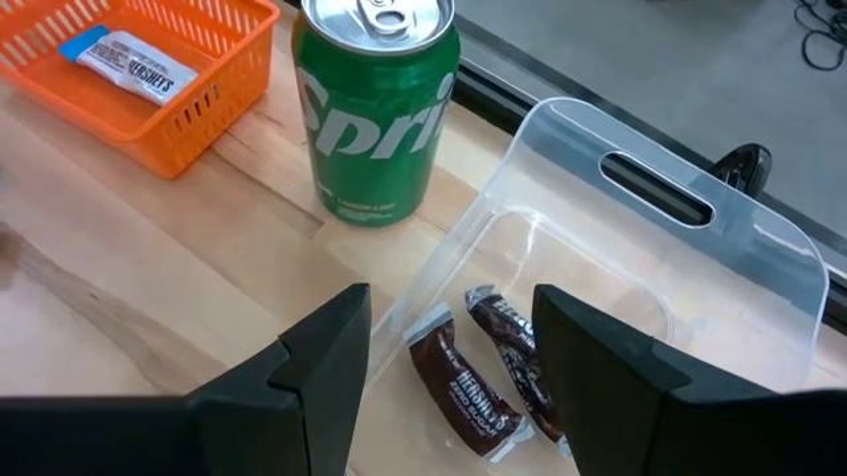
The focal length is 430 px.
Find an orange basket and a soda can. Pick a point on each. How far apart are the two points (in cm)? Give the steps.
Orange basket: at (213, 33), depth ≈ 27.1 cm
Soda can: at (375, 46), depth ≈ 14.1 cm
Difference in the image plane ≈ 13.4 cm
Depth difference = 27.1 - 14.1 = 13.0 cm
Distance = √(difference in the image plane² + depth difference²) = √(13.4² + 13.0²) = 18.7 cm
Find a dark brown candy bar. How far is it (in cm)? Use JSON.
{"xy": [490, 425], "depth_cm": 18.5}
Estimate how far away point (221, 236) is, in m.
0.235
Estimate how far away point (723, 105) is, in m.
1.557
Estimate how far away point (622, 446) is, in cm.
7.0
